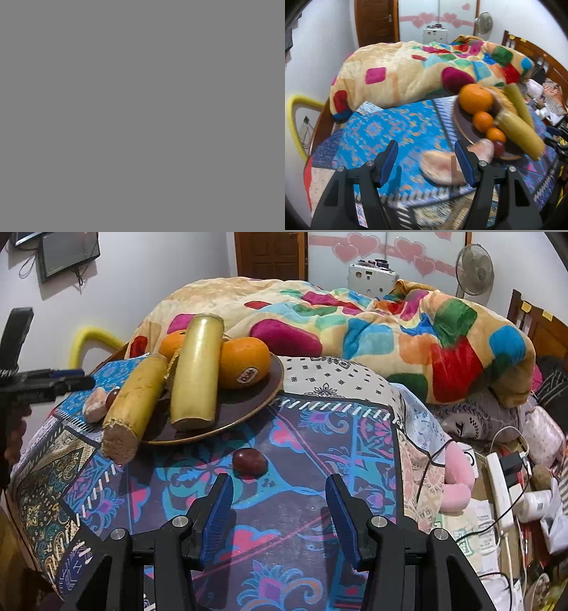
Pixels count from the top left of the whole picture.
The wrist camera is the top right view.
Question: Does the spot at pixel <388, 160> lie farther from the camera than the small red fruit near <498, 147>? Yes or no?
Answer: no

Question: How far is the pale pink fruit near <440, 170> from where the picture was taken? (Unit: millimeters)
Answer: 122 millimeters

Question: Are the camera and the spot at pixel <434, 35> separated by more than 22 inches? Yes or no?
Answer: yes

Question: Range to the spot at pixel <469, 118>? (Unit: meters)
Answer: 0.197 meters

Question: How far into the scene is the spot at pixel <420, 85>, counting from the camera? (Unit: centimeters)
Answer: 38.0 centimeters

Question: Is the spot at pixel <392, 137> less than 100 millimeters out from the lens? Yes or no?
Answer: no

